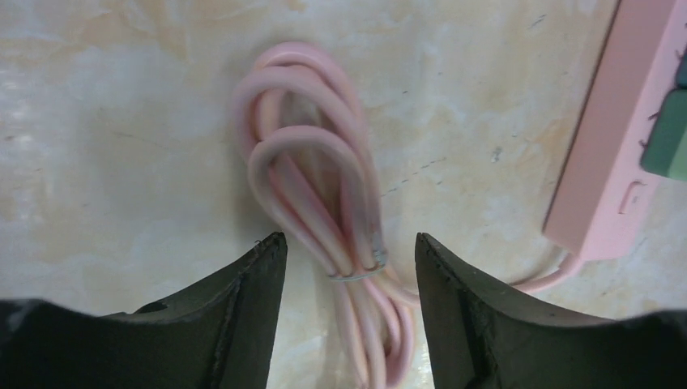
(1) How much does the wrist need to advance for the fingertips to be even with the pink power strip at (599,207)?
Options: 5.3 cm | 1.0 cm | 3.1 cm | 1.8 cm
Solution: 3.1 cm
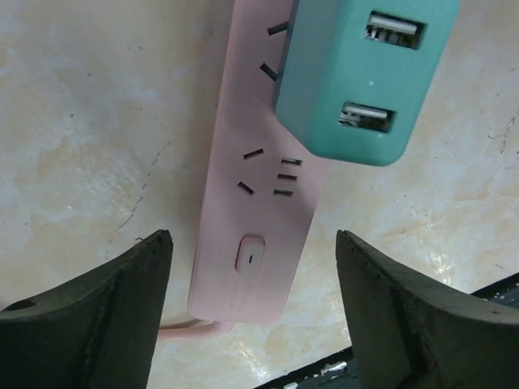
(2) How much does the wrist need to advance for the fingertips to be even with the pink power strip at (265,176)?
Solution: 0.7 cm
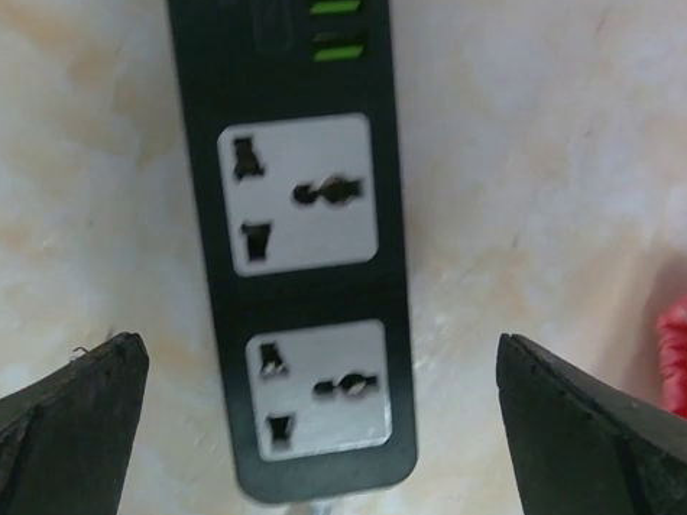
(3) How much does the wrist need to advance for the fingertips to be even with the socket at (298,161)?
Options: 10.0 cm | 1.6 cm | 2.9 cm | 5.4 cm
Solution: 2.9 cm
